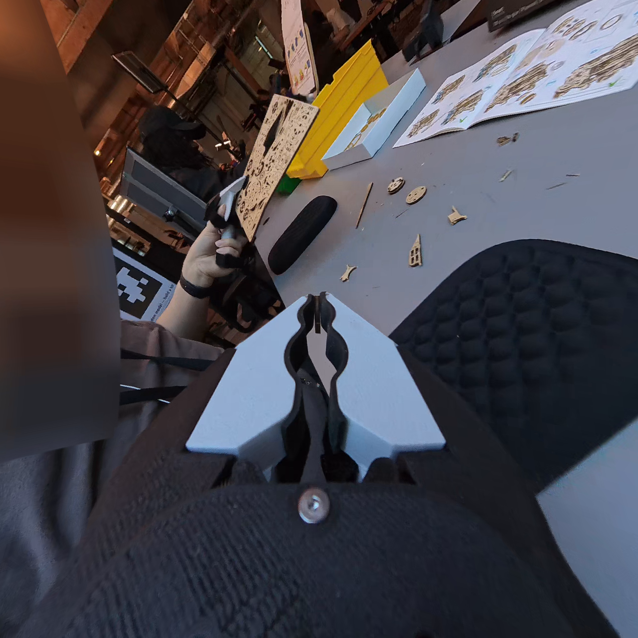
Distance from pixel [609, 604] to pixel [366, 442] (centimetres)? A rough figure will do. 13 cm.
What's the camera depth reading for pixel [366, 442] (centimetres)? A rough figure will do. 7 cm.
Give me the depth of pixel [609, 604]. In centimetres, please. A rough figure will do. 10 cm.
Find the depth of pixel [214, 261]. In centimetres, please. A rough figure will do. 49 cm.
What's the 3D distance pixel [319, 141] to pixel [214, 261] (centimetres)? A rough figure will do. 40 cm.
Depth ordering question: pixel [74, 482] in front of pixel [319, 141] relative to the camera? Yes.
